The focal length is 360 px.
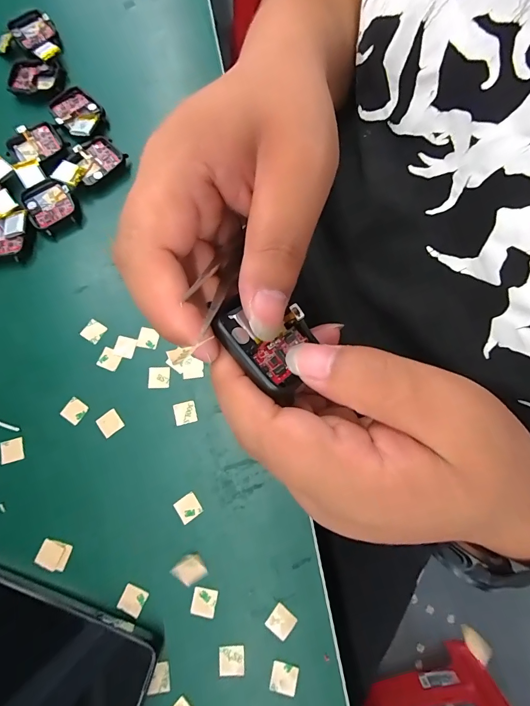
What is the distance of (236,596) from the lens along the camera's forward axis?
9.28 inches

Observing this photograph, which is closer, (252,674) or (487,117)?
(487,117)

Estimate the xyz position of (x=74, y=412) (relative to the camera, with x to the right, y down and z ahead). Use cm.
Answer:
(-13.8, 4.3, 26.1)

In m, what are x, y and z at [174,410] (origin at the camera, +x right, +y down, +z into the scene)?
(-0.065, 0.041, 0.260)

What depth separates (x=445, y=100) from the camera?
0.540ft

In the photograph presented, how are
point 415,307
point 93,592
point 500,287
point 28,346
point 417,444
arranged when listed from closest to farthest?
point 417,444, point 500,287, point 415,307, point 93,592, point 28,346

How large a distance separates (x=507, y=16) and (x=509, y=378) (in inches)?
6.15

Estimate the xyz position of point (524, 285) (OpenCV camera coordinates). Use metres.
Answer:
(0.122, -0.032, 0.166)

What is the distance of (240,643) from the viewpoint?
0.758ft

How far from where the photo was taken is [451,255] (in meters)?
0.199

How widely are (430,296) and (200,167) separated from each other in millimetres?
150

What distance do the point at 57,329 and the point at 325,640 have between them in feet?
0.927

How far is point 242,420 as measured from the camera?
12.2 cm

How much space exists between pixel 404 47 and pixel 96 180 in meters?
0.245

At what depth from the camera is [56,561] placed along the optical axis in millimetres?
240

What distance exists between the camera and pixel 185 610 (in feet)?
0.769

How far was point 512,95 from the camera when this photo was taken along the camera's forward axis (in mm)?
139

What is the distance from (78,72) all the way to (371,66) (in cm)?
28.5

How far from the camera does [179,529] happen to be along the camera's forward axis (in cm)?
24.5

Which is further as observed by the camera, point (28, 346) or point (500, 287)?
point (28, 346)

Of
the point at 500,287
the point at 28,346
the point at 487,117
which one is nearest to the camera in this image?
the point at 487,117

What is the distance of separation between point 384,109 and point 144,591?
1.085 feet

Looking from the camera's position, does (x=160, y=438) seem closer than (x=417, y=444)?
No
